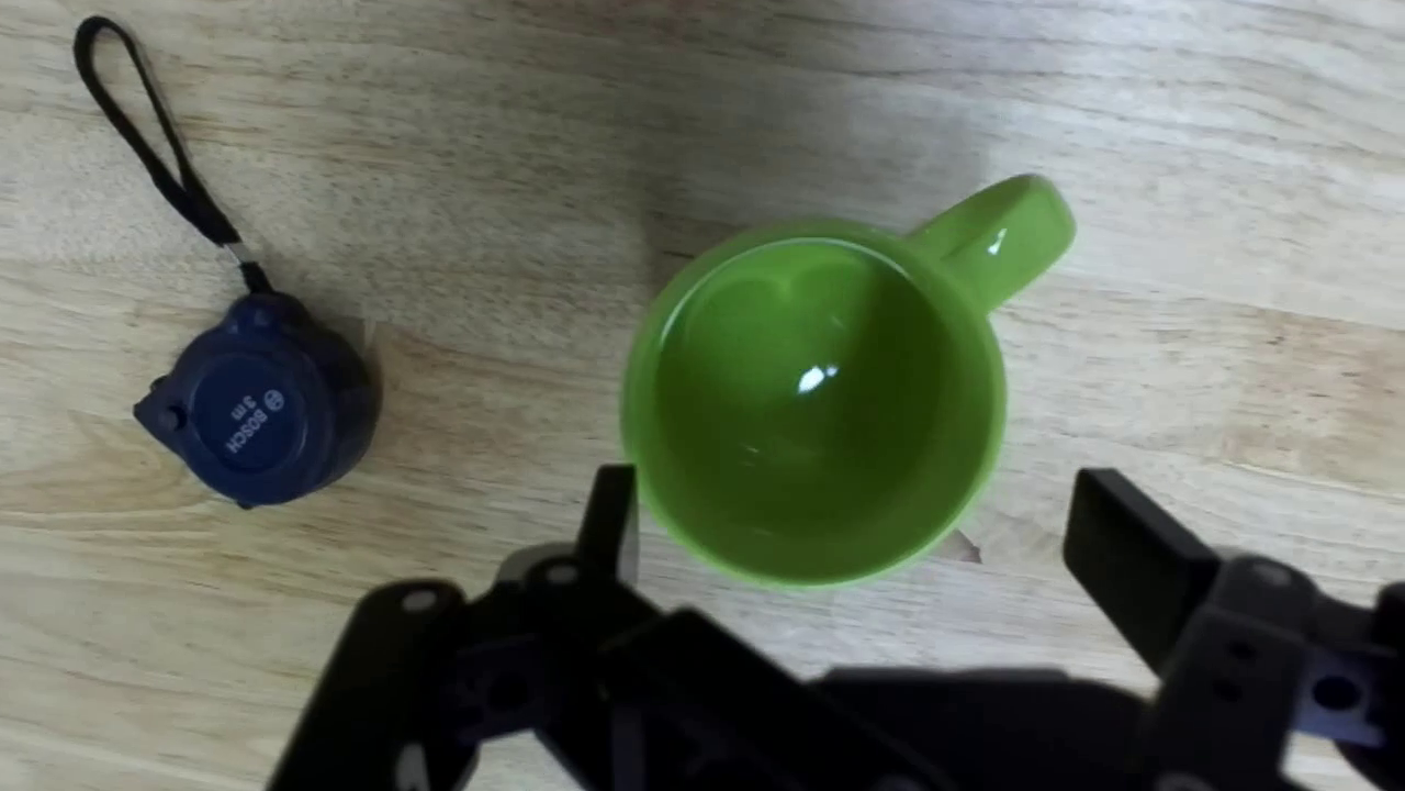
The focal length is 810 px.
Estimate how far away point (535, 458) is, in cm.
28.7
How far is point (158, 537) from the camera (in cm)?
30.4
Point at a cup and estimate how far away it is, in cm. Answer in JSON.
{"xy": [812, 407], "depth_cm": 25.1}
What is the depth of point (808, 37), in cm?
25.1
